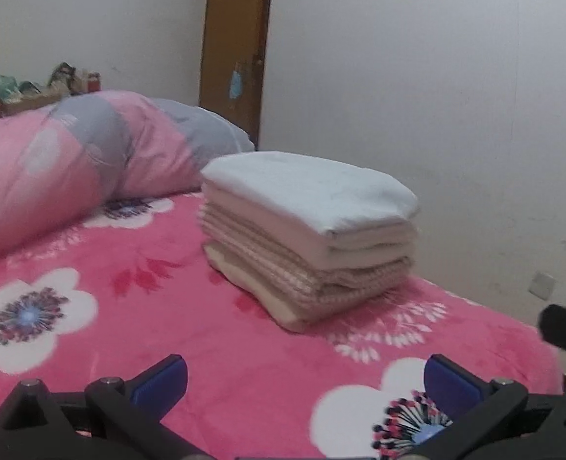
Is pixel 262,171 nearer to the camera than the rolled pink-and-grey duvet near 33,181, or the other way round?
It looks like pixel 262,171 is nearer.
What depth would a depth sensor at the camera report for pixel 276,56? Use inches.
I'd estimate 74.8 inches.
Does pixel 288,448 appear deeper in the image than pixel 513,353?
No.
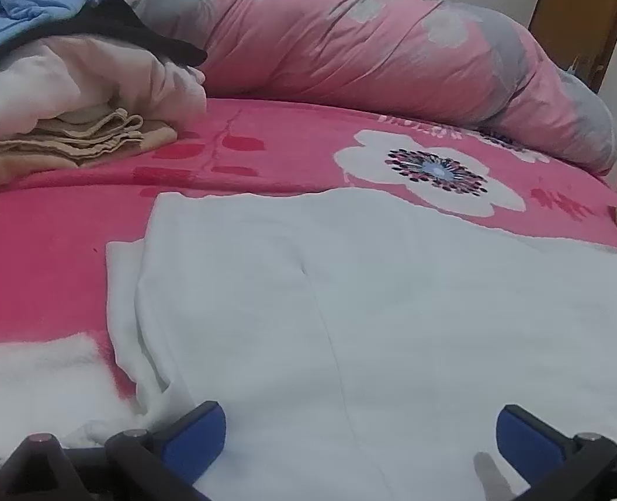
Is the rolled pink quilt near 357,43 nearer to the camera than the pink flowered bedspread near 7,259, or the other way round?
It looks like the pink flowered bedspread is nearer.
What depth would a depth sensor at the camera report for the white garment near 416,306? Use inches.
I'd estimate 8.7 inches.
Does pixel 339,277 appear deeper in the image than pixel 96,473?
Yes.
